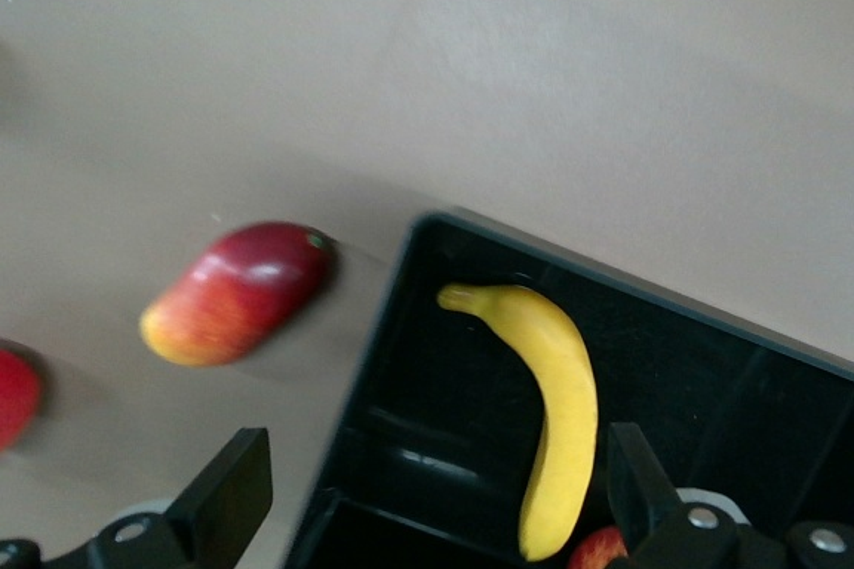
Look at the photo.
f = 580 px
Which way, right or left in the image, would the banana be shoved if the red mango were pushed straight into it? Answer in JSON. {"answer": "right"}
Would light from a torch held at the banana have to travel left or right across the picture to reach the red mango? Answer in JSON. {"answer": "left"}
Would the apple be in the half of this photo touching the neighbouring image if the neighbour went on the right? Answer in JSON. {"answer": "yes"}
If the apple switched sides relative to the gripper, would it end up on the camera's left? Answer in JSON. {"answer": "yes"}
